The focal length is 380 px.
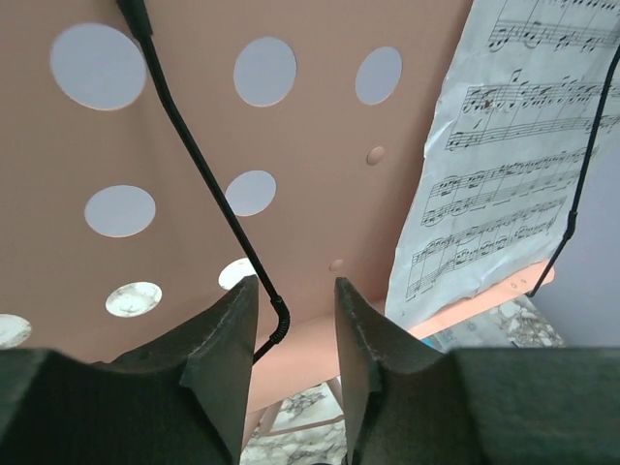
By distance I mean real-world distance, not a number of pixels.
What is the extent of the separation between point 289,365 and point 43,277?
125 millimetres

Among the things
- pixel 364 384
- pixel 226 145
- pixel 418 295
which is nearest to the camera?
pixel 364 384

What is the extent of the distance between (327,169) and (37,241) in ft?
0.326

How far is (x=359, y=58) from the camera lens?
12.5 centimetres

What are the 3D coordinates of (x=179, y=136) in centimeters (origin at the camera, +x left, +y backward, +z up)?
(3.9, -11.2, 3.0)

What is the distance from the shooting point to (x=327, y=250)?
18.5 centimetres

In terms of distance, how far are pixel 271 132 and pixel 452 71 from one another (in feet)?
0.245

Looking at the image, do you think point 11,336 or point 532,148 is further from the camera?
point 532,148

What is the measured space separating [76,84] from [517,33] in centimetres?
15.8

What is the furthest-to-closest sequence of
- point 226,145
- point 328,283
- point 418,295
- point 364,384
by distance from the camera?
point 418,295, point 328,283, point 226,145, point 364,384

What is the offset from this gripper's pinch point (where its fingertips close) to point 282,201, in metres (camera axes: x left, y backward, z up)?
(0.005, 0.000, 0.033)

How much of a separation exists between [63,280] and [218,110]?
0.247ft

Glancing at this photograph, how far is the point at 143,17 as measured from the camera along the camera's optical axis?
0.284 feet

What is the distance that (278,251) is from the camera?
168mm

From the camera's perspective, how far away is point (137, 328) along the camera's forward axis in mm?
156

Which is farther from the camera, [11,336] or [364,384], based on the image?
[11,336]

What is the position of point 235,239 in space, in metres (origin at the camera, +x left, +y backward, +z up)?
(0.031, -0.151, -0.001)

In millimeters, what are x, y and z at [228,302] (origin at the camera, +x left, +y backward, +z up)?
(26, -115, -20)

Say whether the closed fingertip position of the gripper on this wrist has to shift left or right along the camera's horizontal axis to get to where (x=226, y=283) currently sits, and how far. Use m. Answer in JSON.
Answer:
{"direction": "left", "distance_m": 0.031}

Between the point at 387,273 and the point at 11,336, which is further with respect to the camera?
the point at 387,273

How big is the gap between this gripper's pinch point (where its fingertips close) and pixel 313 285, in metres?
0.051

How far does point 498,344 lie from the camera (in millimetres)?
736

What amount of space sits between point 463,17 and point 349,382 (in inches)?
5.08

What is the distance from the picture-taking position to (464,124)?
0.550ft

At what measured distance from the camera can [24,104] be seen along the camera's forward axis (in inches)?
3.46

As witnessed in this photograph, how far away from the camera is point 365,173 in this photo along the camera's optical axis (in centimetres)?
16.3

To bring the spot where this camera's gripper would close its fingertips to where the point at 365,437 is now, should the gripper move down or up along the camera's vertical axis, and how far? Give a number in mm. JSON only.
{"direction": "down", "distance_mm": 18}
